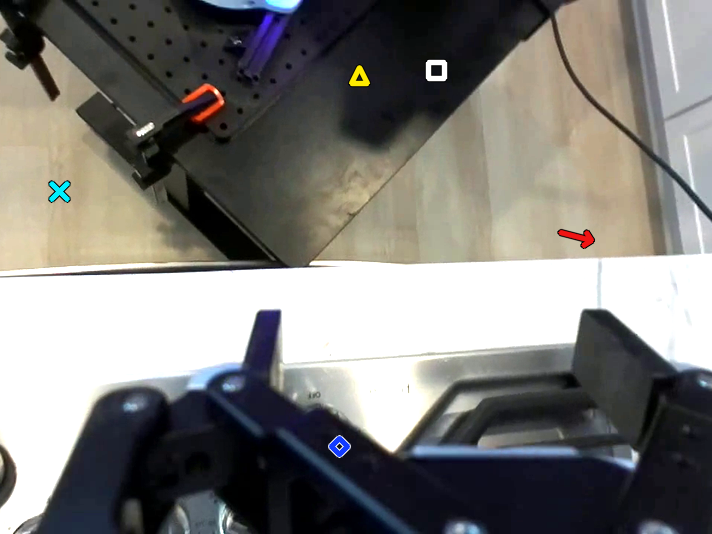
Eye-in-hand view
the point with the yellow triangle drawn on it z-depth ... 63.5 cm.
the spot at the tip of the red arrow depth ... 172.3 cm.
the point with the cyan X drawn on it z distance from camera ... 124.0 cm.
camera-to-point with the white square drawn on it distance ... 66.8 cm.
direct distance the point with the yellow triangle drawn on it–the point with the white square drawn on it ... 10.0 cm.
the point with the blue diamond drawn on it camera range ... 8.9 cm.
